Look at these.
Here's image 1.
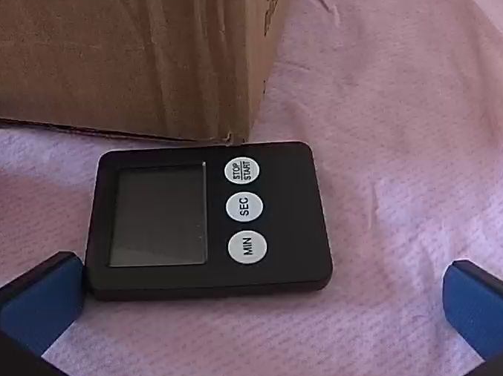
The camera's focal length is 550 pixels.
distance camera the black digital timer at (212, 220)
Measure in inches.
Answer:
6.2 inches
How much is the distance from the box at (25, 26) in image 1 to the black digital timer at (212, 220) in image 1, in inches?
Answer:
3.2 inches
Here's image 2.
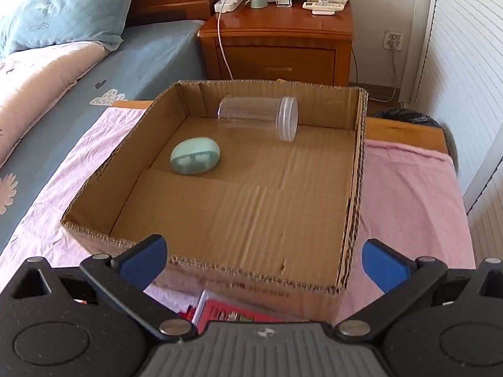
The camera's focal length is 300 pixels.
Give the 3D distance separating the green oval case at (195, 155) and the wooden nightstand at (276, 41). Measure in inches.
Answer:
25.1 inches
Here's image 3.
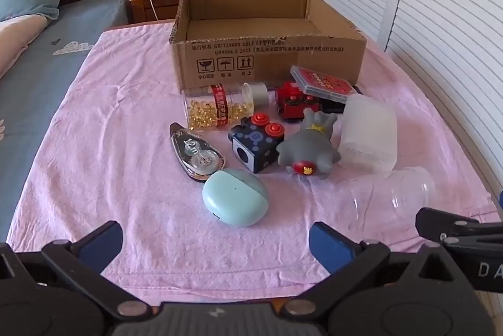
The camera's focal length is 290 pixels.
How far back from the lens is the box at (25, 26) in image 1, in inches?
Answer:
6.0 inches
